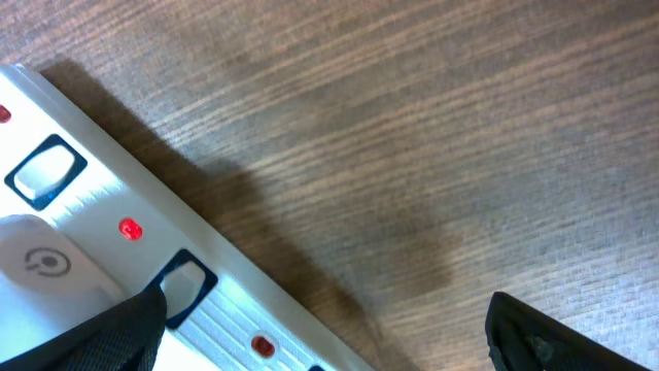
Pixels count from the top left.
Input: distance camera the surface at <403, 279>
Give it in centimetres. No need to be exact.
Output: approximately 11 centimetres
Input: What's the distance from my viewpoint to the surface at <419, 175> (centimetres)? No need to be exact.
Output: approximately 11 centimetres
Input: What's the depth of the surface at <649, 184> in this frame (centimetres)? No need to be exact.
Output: approximately 10 centimetres
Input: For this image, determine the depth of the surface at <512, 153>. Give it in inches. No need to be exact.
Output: approximately 4 inches
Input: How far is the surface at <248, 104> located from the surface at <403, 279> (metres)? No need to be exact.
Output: approximately 0.08 metres
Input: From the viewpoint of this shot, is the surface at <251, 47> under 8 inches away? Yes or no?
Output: yes
